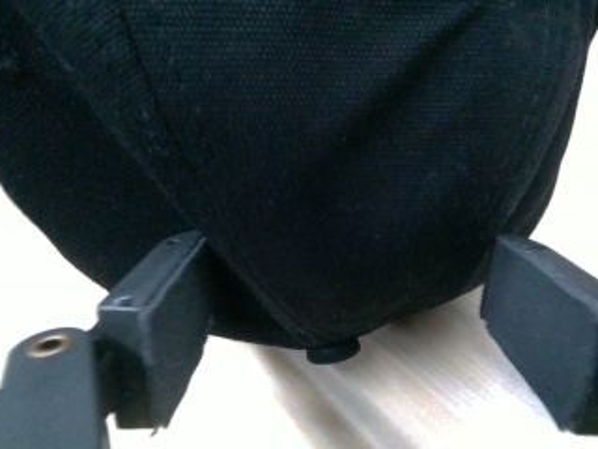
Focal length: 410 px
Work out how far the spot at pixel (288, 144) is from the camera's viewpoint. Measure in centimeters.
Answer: 8.6
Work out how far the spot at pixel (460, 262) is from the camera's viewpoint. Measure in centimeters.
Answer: 10.8
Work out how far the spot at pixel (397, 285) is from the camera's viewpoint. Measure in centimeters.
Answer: 11.6
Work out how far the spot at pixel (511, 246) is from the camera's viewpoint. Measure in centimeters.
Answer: 8.8
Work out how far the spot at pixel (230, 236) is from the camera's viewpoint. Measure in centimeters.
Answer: 9.2
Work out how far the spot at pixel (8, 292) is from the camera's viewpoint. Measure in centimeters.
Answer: 23.3
